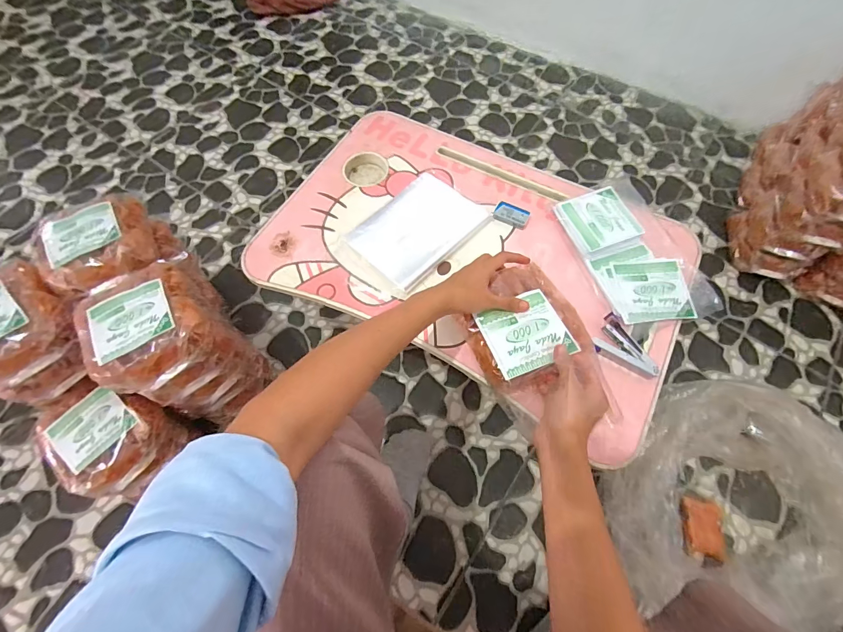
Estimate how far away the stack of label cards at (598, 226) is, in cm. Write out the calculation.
Opposite edges: (565, 232), (629, 208)
Actual span ≈ 10.0 cm
Span in the image = √((629 − 565)² + (232 − 208)²) = 68 px
Focal length ≈ 370 px
Distance = focal length × actual span ÷ span in the image = 370 × 10.0 ÷ 68 = 54.4 cm
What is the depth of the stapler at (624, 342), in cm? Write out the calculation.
Opposite edges: (605, 316), (656, 376)
Actual span ≈ 10.1 cm
Span in the image = √((656 − 605)² + (376 − 316)²) = 79 px
Distance = focal length × actual span ÷ span in the image = 370 × 10.1 ÷ 79 = 47.3 cm
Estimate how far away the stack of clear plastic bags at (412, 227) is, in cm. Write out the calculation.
Opposite edges: (360, 278), (458, 192)
Actual span ≈ 20.1 cm
Span in the image = √((458 − 360)² + (278 − 192)²) = 130 px
Distance = focal length × actual span ÷ span in the image = 370 × 20.1 ÷ 130 = 57.2 cm
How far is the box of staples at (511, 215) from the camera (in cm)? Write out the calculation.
Opposite edges: (494, 208), (528, 222)
Actual span ≈ 5.5 cm
Span in the image = √((528 − 494)² + (222 − 208)²) = 37 px
Distance = focal length × actual span ÷ span in the image = 370 × 5.5 ÷ 37 = 55.0 cm
